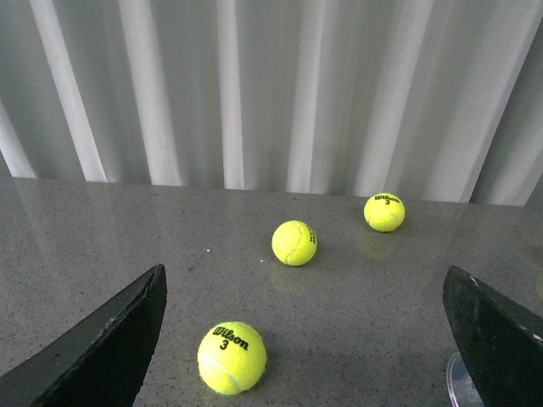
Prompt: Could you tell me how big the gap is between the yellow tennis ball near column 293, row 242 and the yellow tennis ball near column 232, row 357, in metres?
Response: 0.15 meters

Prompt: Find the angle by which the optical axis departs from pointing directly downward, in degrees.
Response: 60 deg

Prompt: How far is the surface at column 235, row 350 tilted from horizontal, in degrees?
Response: 23 deg

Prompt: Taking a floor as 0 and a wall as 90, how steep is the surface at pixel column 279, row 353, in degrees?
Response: 0 deg

